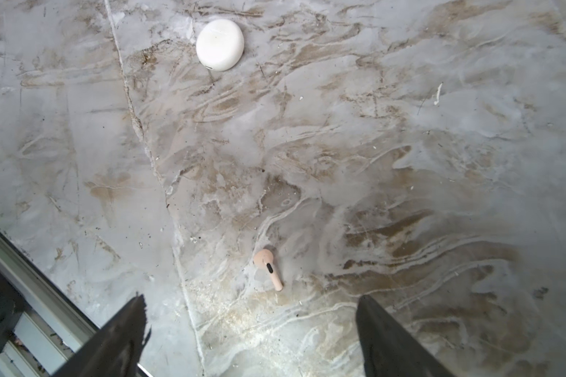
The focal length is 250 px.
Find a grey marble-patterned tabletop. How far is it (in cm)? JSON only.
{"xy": [418, 112], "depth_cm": 20.3}
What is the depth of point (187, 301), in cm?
21.7
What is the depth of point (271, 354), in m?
0.19
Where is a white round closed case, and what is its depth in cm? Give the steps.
Location: (219, 43)
Opposite edges: (206, 67), (234, 22)
Apparent span = sqrt((234 - 206)^2 + (67 - 22)^2) = 53 px
True span: about 5.0 cm
Depth = focal length * true span / apparent span = 250 * 5.0 / 53 = 23.6 cm
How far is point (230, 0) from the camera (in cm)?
27.2
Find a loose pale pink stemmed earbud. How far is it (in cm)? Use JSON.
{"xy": [269, 268], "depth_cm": 20.5}
